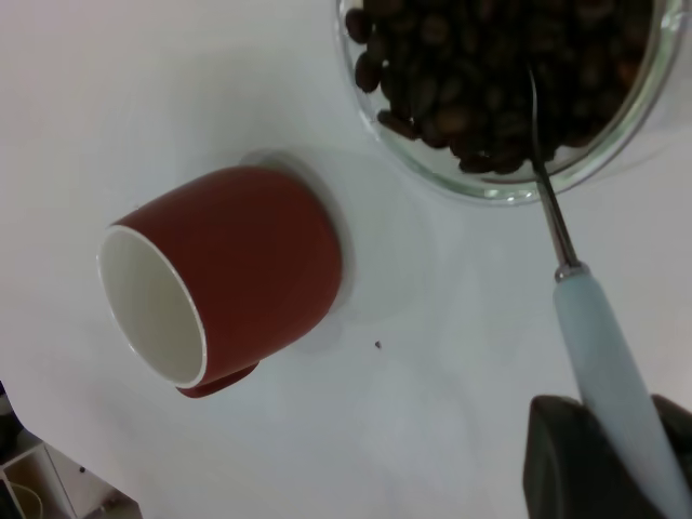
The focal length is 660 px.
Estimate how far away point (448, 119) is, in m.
0.174
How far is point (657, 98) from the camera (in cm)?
20.4
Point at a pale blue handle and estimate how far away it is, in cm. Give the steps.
Location: (613, 391)
Edges: (594, 413), (646, 390)
Span in pixels = sqrt((646 - 594)**2 + (413 - 390)**2) = 57 px
Physical span ~ 1.1 cm
Distance = focal length * physical span / span in pixels = 660 * 1.1 / 57 = 12.7 cm
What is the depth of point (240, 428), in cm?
47.4
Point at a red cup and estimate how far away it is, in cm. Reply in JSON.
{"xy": [220, 273], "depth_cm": 27.4}
